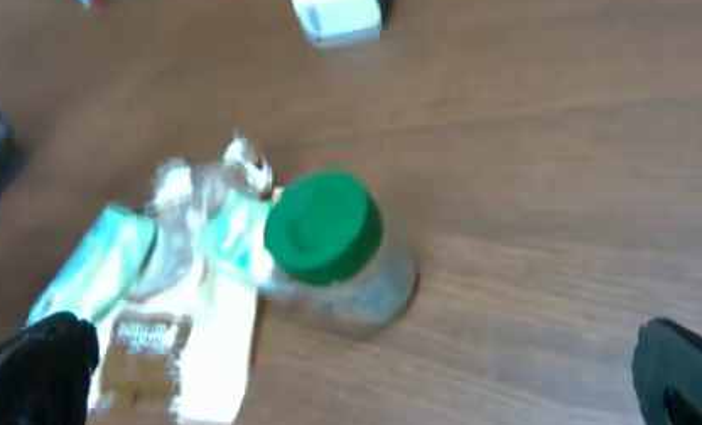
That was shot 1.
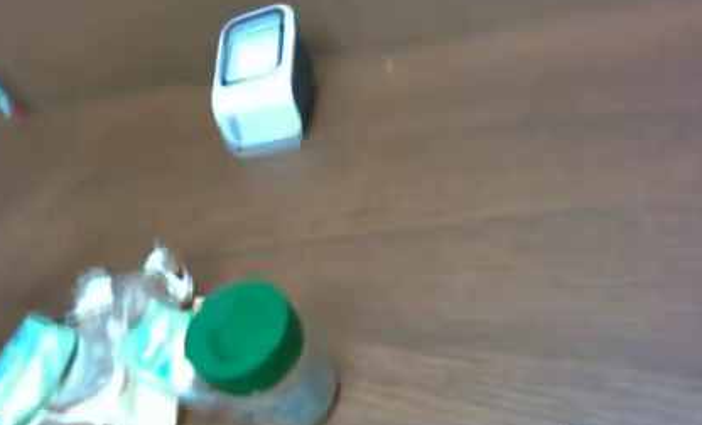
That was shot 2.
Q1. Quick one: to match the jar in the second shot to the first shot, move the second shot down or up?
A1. up

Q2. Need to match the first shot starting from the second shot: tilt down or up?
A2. down

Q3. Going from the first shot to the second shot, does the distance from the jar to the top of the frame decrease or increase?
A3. increase

